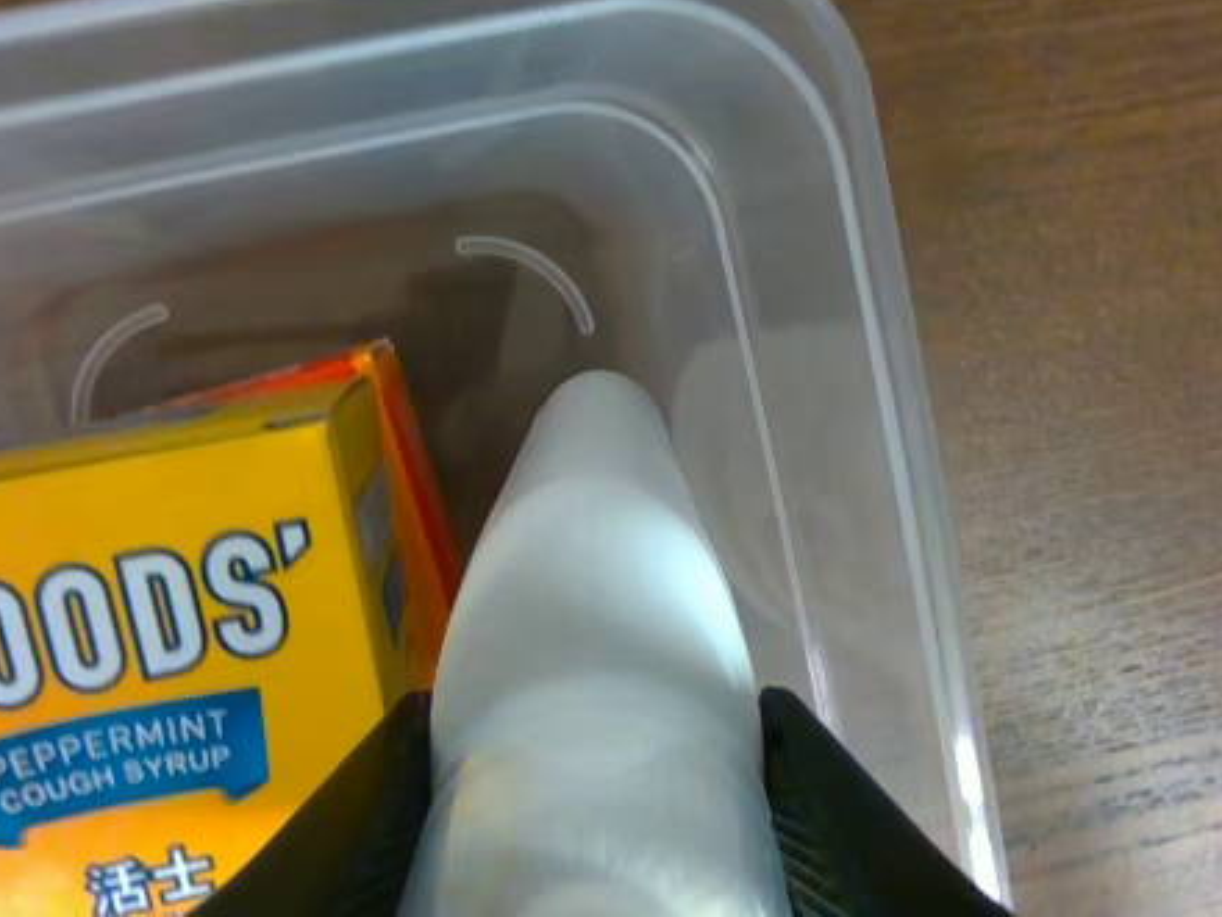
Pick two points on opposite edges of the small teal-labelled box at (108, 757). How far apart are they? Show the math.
Physical size ≈ 1.0 cm
Endpoints: (99, 714), (118, 804)
Apparent size = √((118 - 99)² + (804 - 714)²) = 92 px
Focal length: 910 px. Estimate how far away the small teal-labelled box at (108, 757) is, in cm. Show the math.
Distance = focal length · physical size / apparent size = 910 · 1.0 / 92 = 9.9 cm
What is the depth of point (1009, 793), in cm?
21.6
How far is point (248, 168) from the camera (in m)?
0.172
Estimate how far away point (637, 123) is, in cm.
18.3
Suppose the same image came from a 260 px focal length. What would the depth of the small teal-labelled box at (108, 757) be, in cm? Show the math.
Distance = focal length · physical size / apparent size = 260 · 1.0 / 92 = 2.8 cm
